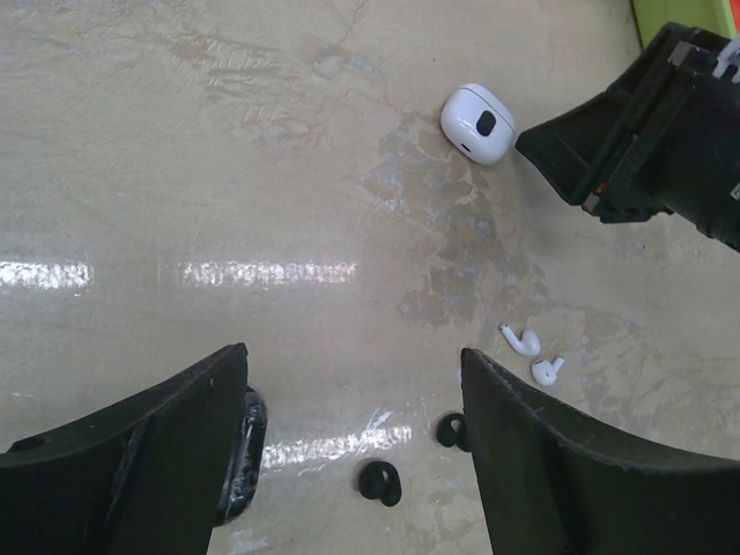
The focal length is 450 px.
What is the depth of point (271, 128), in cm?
26.1
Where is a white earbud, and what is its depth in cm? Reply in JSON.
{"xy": [527, 346], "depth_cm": 31.4}
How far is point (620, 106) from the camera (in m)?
0.243
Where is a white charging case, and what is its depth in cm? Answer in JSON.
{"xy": [479, 124], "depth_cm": 29.6}
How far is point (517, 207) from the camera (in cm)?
33.3
